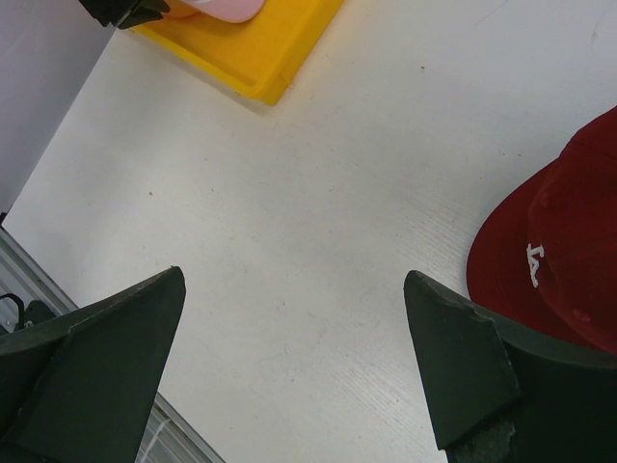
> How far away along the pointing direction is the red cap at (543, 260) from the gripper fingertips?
Roughly 6 centimeters ahead of the tips.
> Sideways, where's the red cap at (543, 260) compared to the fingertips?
Roughly 16 centimeters right.
